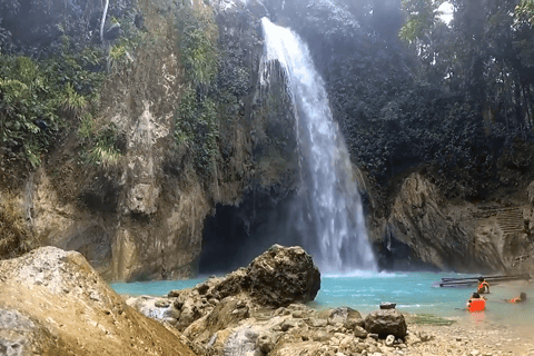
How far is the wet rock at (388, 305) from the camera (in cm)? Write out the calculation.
Edge pixels: (379, 305), (396, 305)
Physical span: about 22.6 cm
Span in pixels = 396 - 379 = 17 px
Focal length: about 410 px
Depth = focal length * physical span / span in pixels = 410 * 22.6 / 17 = 545.1 cm
